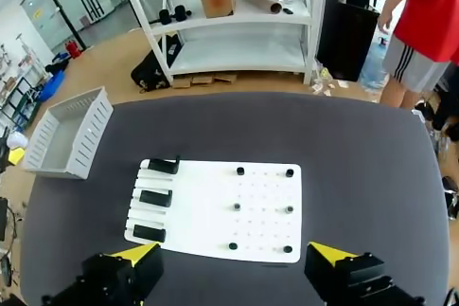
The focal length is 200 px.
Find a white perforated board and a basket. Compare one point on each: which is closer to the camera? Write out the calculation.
White perforated board: pixel (202, 223), depth ≈ 30.6 cm
Basket: pixel (91, 107), depth ≈ 35.8 cm
Comparison: 30.6 < 35.8
Answer: white perforated board
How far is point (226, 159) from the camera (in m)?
0.352
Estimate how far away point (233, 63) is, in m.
1.351
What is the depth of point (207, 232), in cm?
30.0
